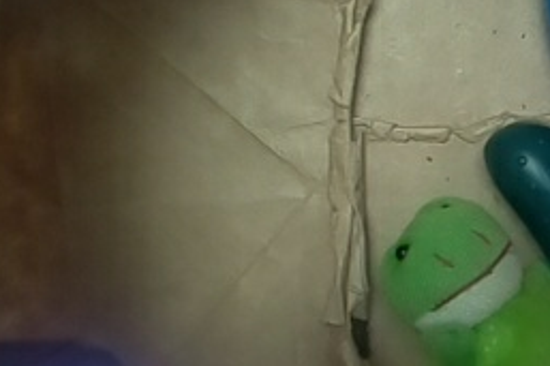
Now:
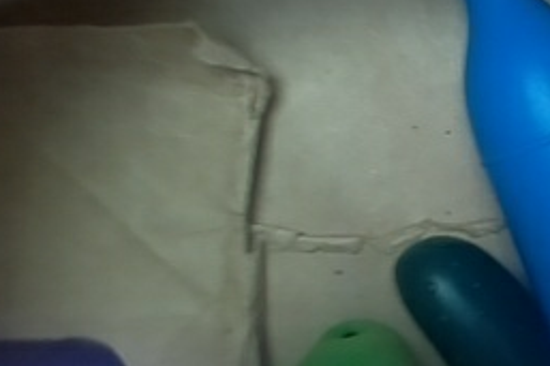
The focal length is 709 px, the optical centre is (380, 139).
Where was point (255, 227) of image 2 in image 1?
[356, 120]
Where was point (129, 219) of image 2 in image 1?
[242, 115]
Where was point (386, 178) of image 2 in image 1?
[470, 76]
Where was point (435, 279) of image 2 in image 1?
[524, 153]
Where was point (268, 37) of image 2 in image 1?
out of view
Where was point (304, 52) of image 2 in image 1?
out of view
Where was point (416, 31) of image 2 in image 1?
out of view
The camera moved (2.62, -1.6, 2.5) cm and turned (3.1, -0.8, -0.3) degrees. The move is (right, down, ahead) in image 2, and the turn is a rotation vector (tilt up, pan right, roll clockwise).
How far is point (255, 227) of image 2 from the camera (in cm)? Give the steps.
Match in image 1: (356, 120)
Lens distortion: small
Corrected for the turn = (356, 120) rotated by (-3.1, 0.8, 0.3) degrees = (366, 158)
Shift in x = 366 − 255 = 111 px
Pixels from centre = 366 − 380 = -14 px
Depth = (focal length × move right − pixels from centre × move ahead) / shift = (709 × 2.62 − (-14) × 2.5) / 111 = (1857.58 − (-35)) / 111 = 1892.58 / 111 = 17.1 cm
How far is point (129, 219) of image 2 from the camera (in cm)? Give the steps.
Match in image 1: (242, 115)
Lens distortion: small
Corrected for the turn = (242, 115) rotated by (-3.1, 0.8, 0.3) degrees = (252, 153)
Shift in x = 252 − 129 = 123 px
Pixels from centre = 252 − 380 = -128 px
Depth = (focal length × move right − pixels from centre × move ahead) / shift = (709 × 2.62 − (-128) × 2.5) / 123 = (1857.58 − (-320)) / 123 = 2177.58 / 123 = 17.7 cm
